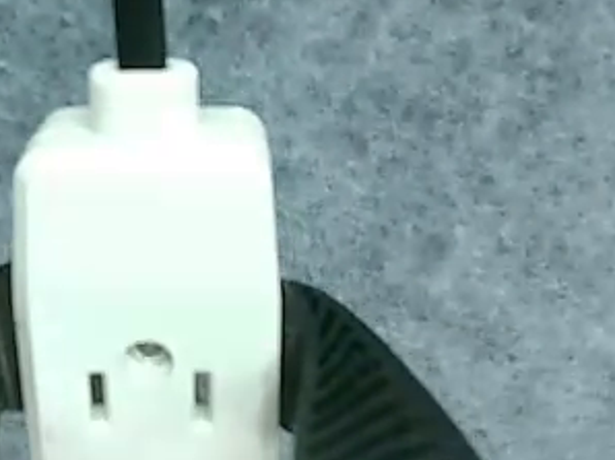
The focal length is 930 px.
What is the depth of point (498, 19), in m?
0.153
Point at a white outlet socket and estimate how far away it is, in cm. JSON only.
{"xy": [145, 265], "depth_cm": 11.1}
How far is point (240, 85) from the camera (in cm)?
16.3
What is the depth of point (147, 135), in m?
0.110
